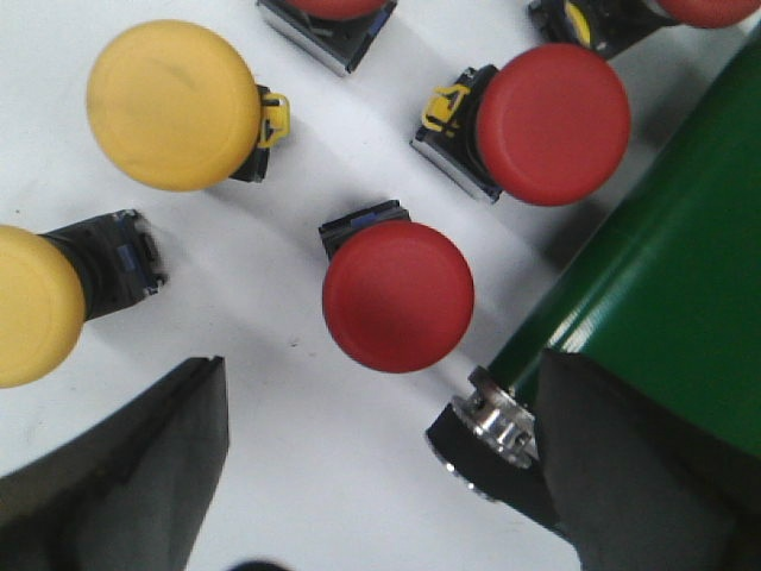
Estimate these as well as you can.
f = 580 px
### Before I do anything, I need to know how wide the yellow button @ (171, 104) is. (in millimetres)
about 38 millimetres

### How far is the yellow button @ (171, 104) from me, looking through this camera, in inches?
about 5.2 inches

